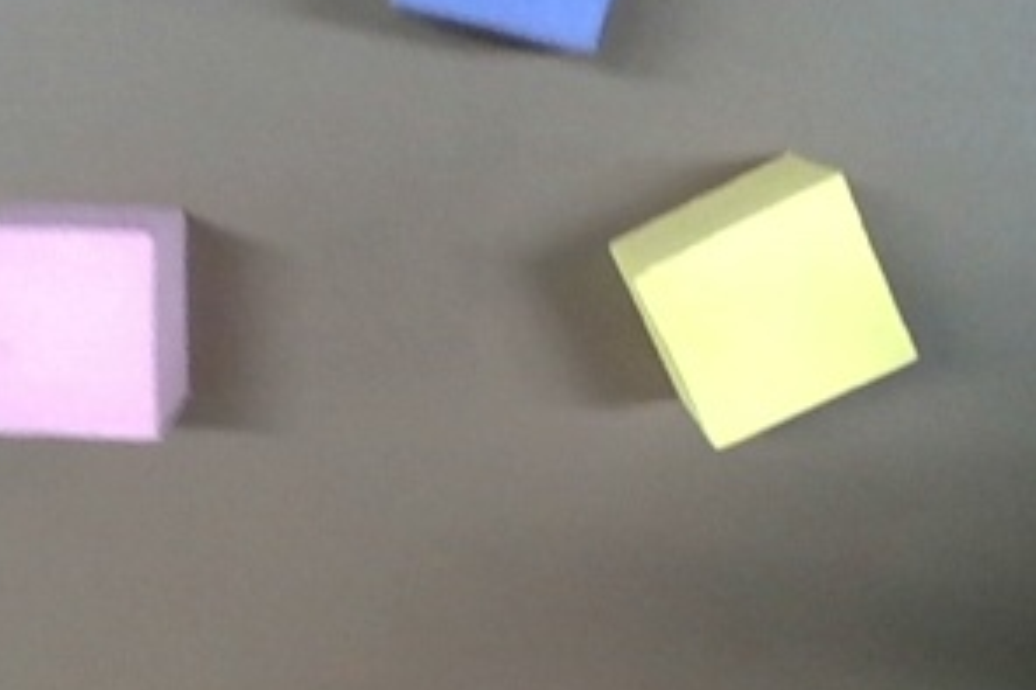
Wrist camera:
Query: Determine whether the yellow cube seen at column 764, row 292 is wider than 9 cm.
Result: no
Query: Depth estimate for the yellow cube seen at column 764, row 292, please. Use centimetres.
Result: 39.0
